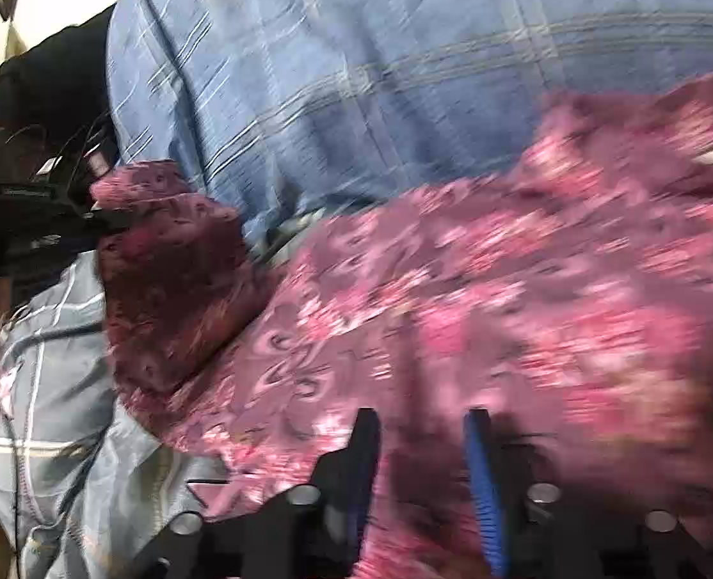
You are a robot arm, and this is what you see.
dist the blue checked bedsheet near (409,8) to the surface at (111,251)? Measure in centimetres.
24.6 cm.
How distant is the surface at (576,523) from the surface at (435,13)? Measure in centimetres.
28.4 cm.
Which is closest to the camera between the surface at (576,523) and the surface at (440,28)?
The surface at (576,523).
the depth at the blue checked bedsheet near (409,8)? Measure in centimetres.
22.4 cm.
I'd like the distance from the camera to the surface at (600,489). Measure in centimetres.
7.8 cm.
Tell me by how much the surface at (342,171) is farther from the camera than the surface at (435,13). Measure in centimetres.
12.0 cm.
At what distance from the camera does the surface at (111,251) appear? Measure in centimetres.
19.1 cm.
